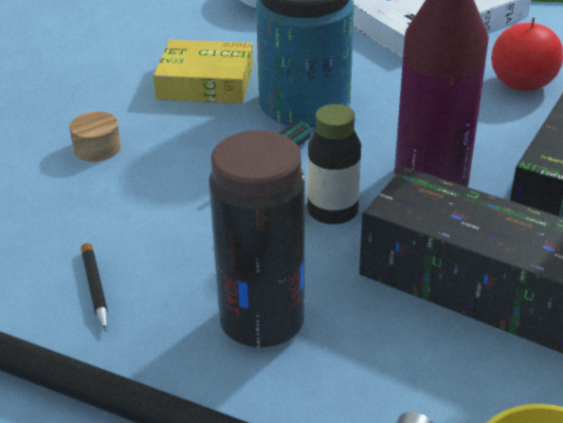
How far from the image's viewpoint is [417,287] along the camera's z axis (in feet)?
2.270

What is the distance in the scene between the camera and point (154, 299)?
0.700m

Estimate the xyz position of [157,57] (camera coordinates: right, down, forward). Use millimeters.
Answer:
(-131, -163, 990)

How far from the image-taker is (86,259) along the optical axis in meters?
0.722

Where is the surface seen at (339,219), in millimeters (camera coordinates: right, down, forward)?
(47, 7, 764)

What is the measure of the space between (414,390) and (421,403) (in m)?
0.012

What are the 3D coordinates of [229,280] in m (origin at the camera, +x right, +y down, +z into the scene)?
(-0.034, 0.046, 0.623)

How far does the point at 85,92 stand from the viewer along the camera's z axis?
0.936 meters

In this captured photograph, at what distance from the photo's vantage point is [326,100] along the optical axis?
0.860 m

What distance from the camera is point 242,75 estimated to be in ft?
2.961

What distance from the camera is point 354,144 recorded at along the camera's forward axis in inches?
28.80

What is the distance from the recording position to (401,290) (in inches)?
27.66

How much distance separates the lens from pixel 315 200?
760mm
